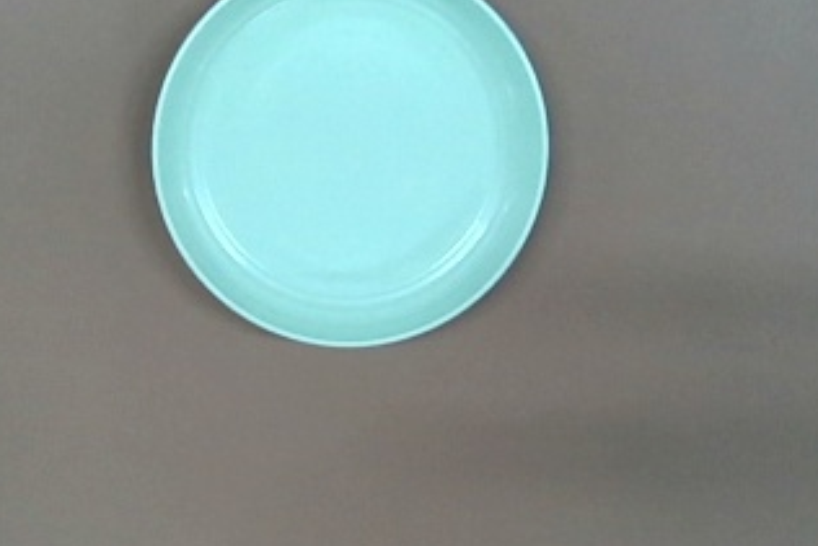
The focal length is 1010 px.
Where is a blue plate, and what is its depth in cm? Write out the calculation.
Location: (350, 135)
Edge pixels: (154, 148), (547, 148)
Span in pixels = 547 - 154 = 393 px
True span ≈ 19.8 cm
Depth = focal length · true span / span in pixels = 1010 · 19.8 / 393 = 50.9 cm
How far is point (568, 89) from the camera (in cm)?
51.9
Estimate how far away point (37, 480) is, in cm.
57.8
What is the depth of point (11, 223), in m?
0.535
